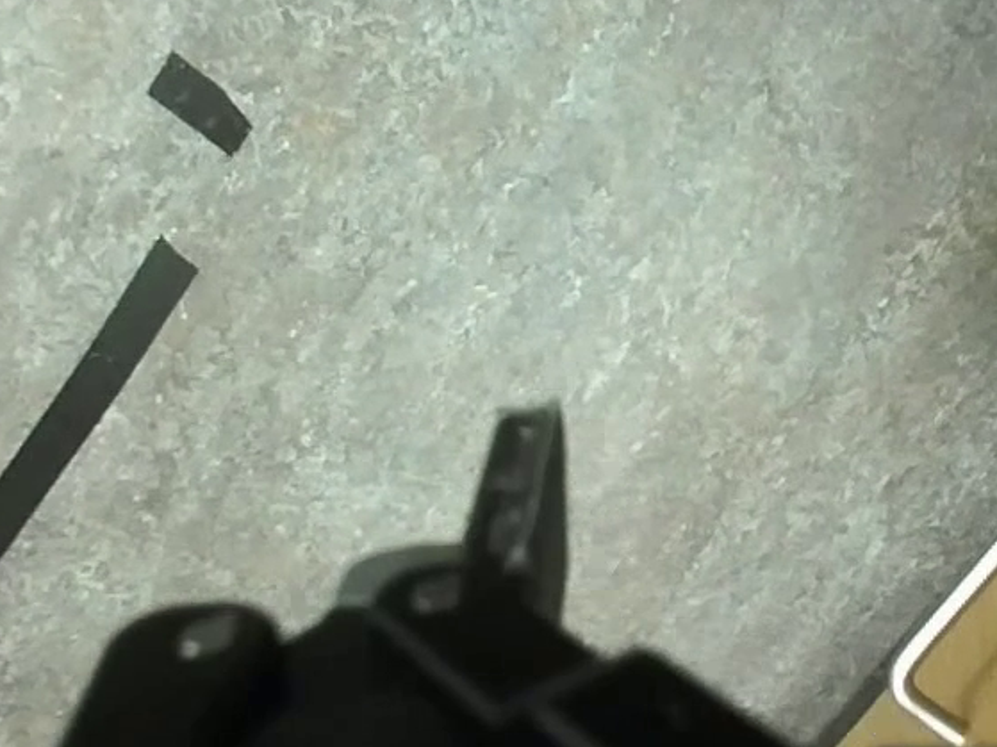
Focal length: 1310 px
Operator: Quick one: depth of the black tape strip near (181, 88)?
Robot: Depth: 123.2 cm.
